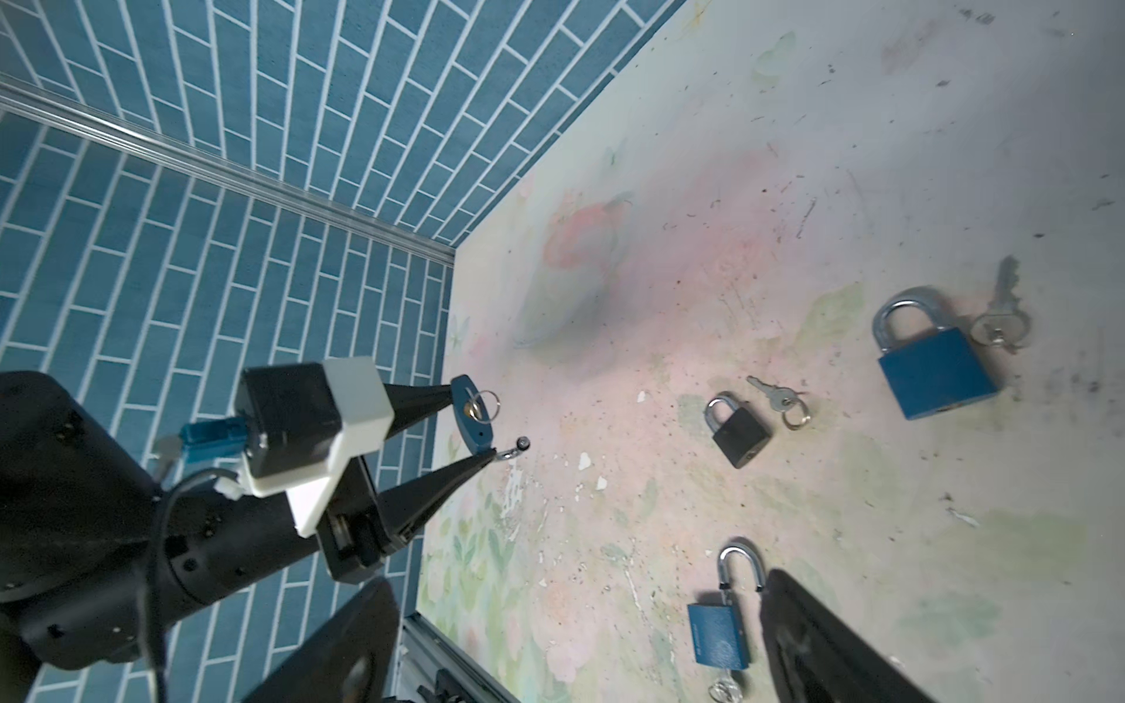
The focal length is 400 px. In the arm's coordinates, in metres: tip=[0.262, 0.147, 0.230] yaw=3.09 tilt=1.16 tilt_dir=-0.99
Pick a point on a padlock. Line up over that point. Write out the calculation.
Padlock: pixel (935, 374)
Spot straight below the gripper: (888, 557)
Offset right in the picture ≈ 0.045 m
Offset up in the picture ≈ 0.083 m
Picture right, in the arm's axes = (cos(yaw), sin(yaw)) = (cos(3.09), sin(3.09)) = (-0.999, 0.052)
Picture up, in the arm's axes = (-sin(yaw), cos(yaw)) = (-0.052, -0.999)
Move = offset right × picture right + offset up × picture up = 0.045 × (-0.999, 0.052) + 0.083 × (-0.052, -0.999) = (-0.049, -0.081) m
Goal = tip + move = (0.262, 0.147) + (-0.049, -0.081) = (0.213, 0.066) m
Length of the move = √((-0.049)² + (-0.081)²) = 0.095 m
Lined up before the move (within 0.02 m)? 0.095 ≥ 0.02, so no
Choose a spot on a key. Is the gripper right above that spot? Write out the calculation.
Key: pixel (1002, 326)
Spot straight below the gripper: (888, 557)
Offset right in the picture ≈ 0.074 m
Offset up in the picture ≈ 0.102 m
Picture right, in the arm's axes = (cos(yaw), sin(yaw)) = (cos(3.09), sin(3.09)) = (-0.999, 0.052)
Picture up, in the arm's axes = (-sin(yaw), cos(yaw)) = (-0.052, -0.999)
Move = offset right × picture right + offset up × picture up = 0.074 × (-0.999, 0.052) + 0.102 × (-0.052, -0.999) = (-0.079, -0.098) m
Goal = tip + move = (0.262, 0.147) + (-0.079, -0.098) = (0.183, 0.049) m
Length of the move = √((-0.079)² + (-0.098)²) = 0.126 m
Lined up (within 0.02 m)? 0.126 ≥ 0.02, so no
